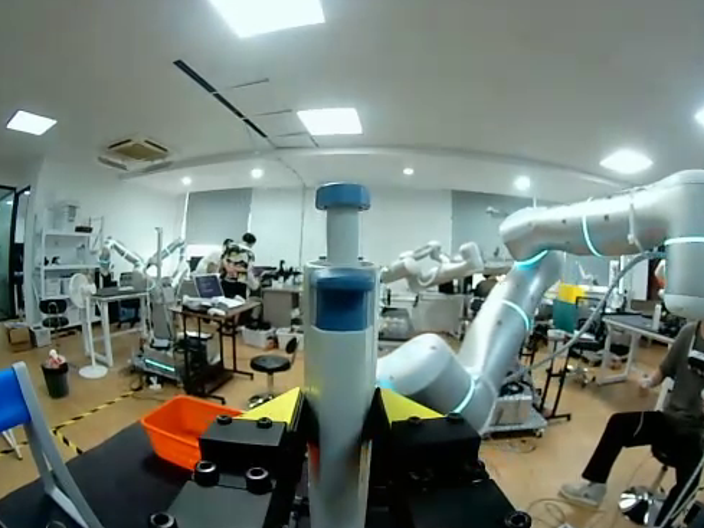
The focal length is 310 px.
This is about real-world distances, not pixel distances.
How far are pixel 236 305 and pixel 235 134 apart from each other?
215.4 cm

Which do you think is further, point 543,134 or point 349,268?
point 543,134

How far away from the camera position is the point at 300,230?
17.226 ft

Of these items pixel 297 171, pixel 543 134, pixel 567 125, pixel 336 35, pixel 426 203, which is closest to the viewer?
pixel 336 35

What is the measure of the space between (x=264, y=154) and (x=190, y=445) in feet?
12.788

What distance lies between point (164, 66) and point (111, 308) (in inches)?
153.10

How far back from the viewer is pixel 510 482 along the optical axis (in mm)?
1224

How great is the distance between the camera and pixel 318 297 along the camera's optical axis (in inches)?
3.47

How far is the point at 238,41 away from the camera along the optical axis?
156.3 cm

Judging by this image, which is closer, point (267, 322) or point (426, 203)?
point (267, 322)

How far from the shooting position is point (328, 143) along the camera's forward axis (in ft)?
11.838

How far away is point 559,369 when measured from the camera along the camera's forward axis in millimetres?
2856

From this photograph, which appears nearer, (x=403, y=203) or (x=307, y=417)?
(x=307, y=417)

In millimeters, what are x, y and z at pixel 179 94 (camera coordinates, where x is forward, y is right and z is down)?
(2122, -1526, -1561)

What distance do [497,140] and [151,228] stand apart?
19.318 ft

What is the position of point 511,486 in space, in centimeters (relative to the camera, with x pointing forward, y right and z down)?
(118.3, 91.1, 121.6)

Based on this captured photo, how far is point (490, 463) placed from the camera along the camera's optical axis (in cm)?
143.7

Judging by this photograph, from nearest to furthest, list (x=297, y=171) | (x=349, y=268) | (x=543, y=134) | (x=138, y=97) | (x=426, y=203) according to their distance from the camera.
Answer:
(x=349, y=268)
(x=138, y=97)
(x=543, y=134)
(x=297, y=171)
(x=426, y=203)

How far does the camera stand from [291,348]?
214.4 cm

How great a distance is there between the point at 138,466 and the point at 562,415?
8.852 feet

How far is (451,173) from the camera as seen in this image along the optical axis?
4233 millimetres

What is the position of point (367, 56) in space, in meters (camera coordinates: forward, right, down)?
(1.844, 0.133, -1.504)

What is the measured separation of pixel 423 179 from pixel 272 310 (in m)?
3.025
